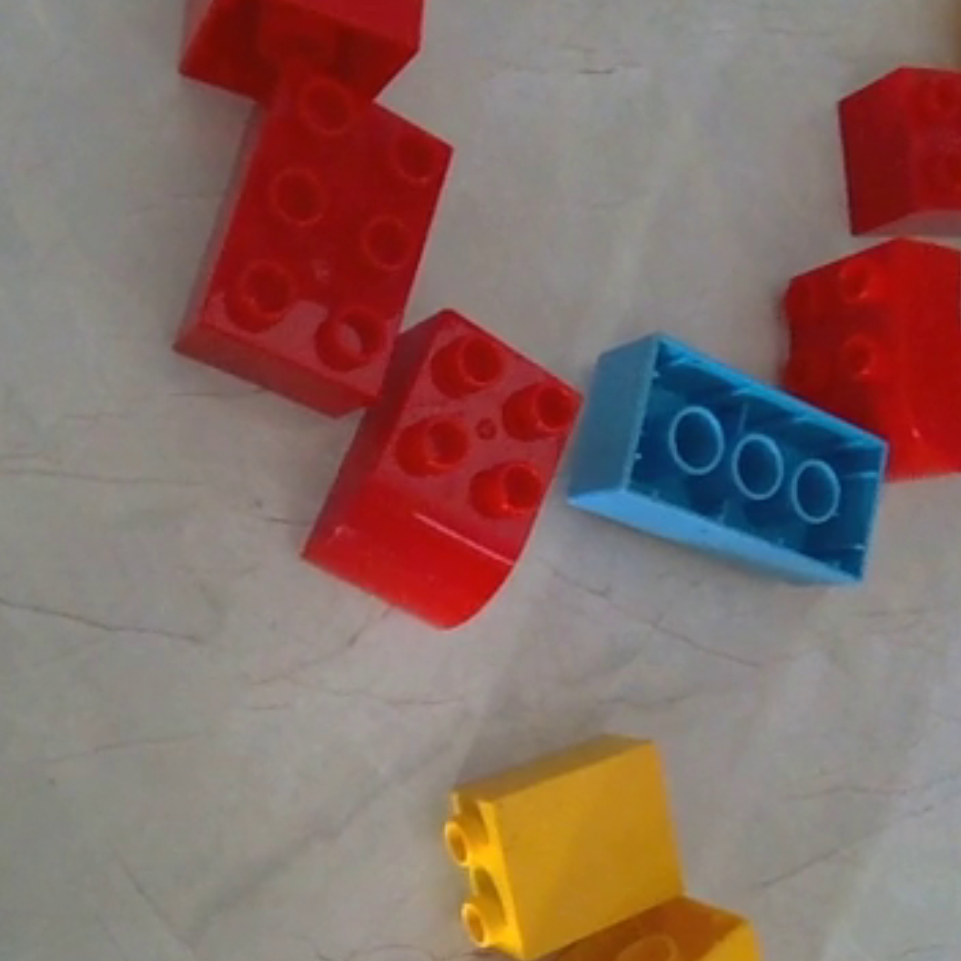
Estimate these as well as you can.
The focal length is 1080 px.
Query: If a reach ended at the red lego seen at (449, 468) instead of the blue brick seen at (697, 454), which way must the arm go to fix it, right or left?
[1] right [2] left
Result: 1
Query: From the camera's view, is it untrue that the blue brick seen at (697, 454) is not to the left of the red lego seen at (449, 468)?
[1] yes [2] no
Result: 2
